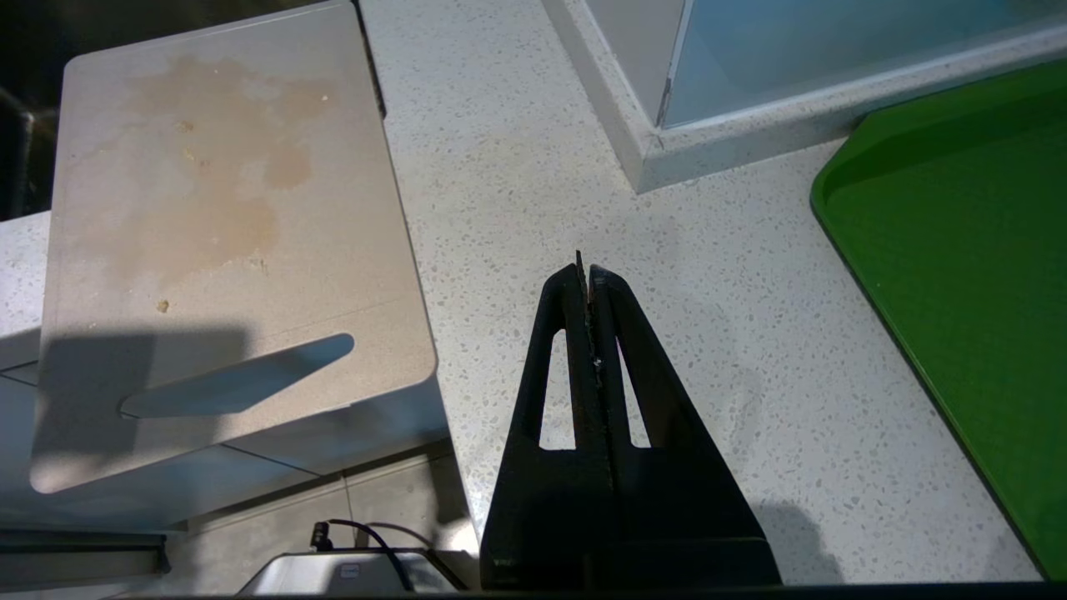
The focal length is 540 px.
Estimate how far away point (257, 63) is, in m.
0.455
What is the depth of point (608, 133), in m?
0.415
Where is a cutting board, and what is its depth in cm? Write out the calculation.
Location: (217, 233)
Edge pixels: (46, 278), (399, 198)
Span in the image = sqrt((399 - 46)^2 + (278 - 198)^2) = 362 px
Physical span ≈ 25.0 cm
Distance from the camera = focal length * physical span / span in the image = 540 * 25.0 / 362 = 37.3 cm
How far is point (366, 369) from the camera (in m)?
0.339
